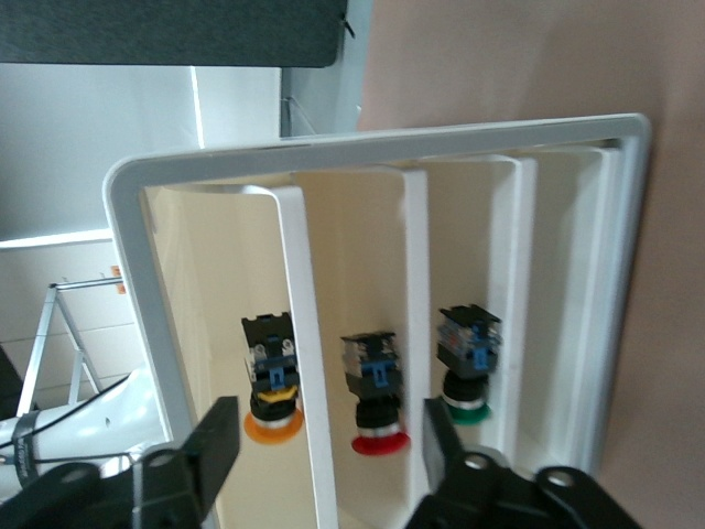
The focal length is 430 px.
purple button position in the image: not in view
red-capped button position in the image: (378, 417)
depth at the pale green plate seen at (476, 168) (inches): not visible
distance from camera to the spot at pixel (517, 326) (inches): 10.4
nearest pick (the spot at pixel (541, 222), the spot at pixel (555, 482)): spot at pixel (555, 482)
